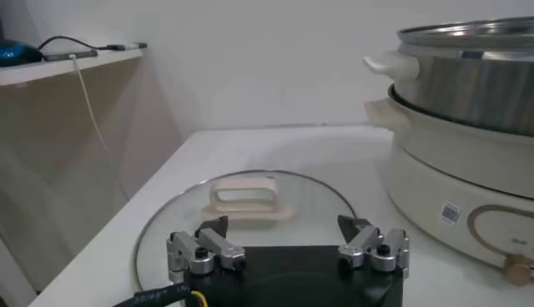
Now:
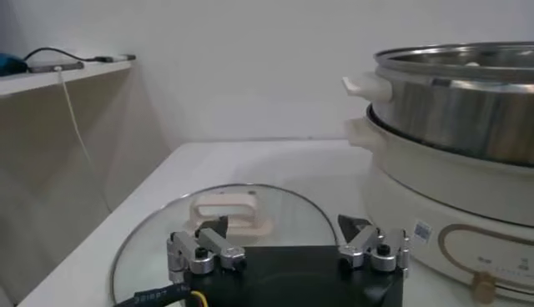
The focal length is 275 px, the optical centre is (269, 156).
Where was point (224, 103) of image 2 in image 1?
[237, 89]
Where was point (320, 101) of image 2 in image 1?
[335, 85]
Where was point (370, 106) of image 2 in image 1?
[392, 87]
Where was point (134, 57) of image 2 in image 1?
[145, 46]
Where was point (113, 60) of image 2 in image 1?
[124, 48]
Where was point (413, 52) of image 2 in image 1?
[438, 30]
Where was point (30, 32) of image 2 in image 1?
[42, 23]
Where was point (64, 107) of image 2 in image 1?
[78, 97]
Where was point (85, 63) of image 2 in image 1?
[98, 51]
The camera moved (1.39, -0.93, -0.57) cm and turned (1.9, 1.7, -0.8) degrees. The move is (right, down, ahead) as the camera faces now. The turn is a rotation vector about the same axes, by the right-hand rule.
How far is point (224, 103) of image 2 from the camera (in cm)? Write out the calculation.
In image 1: (237, 89)
Lens distortion: small
Corrected for the turn = (237, 89) rotated by (-1.9, -1.7, 0.8) degrees = (230, 98)
Disparity in x = 230 - 224 = 6 px, too small to triangulate
Depth by eye ≈ 66.7 cm
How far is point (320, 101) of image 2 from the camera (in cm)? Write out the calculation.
In image 1: (335, 85)
Lens distortion: small
Corrected for the turn = (335, 85) rotated by (-1.9, -1.7, 0.8) degrees = (327, 96)
Disparity in x = 327 - 320 = 7 px, too small to triangulate
Depth by eye ≈ 64.1 cm
